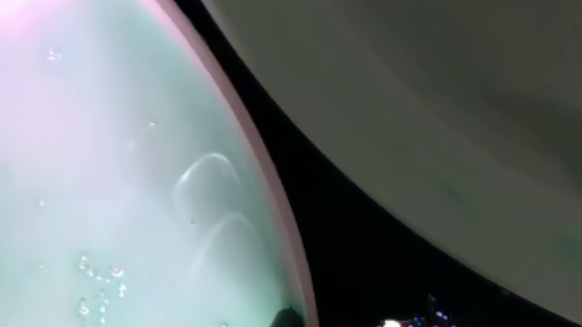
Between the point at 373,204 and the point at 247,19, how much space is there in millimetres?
39

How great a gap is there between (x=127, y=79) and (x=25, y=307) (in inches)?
2.50

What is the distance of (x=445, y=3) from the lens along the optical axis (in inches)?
3.10

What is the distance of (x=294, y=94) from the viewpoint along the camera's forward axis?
8.5 cm

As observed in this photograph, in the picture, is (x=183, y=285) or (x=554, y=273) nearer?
(x=554, y=273)

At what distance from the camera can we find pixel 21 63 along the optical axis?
0.101 metres

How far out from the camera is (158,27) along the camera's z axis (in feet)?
0.303

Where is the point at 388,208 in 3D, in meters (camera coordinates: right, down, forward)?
(0.017, 0.008, 0.086)

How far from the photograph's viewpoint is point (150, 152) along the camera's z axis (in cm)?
10.1

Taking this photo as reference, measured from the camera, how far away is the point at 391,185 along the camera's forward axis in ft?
0.279

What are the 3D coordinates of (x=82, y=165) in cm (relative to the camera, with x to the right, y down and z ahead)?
(-4.3, 0.0, 10.5)

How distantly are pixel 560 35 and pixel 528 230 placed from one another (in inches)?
1.23

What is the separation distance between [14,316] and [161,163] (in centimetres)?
5.9

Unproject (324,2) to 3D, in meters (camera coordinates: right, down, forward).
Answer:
(0.005, -0.026, 0.081)

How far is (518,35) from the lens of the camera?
0.256ft

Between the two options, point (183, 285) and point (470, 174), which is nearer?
point (470, 174)

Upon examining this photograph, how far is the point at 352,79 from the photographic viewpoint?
3.28 inches

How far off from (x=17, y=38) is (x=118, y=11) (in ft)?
0.074

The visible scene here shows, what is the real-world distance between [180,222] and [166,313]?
0.073 feet

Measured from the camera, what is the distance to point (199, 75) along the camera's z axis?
0.305 feet
